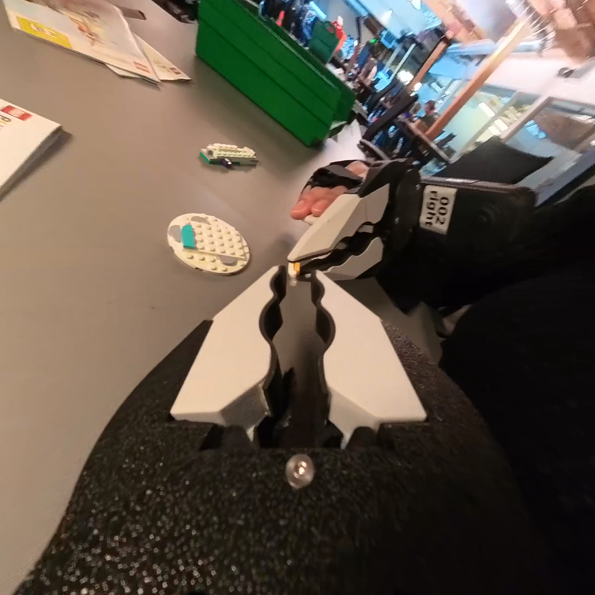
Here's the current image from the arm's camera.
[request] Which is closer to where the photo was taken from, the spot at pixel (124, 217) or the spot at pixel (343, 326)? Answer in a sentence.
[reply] The spot at pixel (343, 326) is nearer the lens.
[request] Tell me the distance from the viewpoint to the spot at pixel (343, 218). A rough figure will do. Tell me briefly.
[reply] Maybe 16 cm.
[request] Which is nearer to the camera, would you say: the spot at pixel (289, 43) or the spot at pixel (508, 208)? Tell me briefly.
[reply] The spot at pixel (508, 208).
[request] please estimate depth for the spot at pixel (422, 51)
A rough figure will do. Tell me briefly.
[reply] Depth: 480 cm.
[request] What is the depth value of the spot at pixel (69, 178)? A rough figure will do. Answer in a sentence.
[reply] I'd say 17 cm.
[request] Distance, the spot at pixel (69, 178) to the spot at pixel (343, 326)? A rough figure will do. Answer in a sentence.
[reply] That's roughly 21 cm.
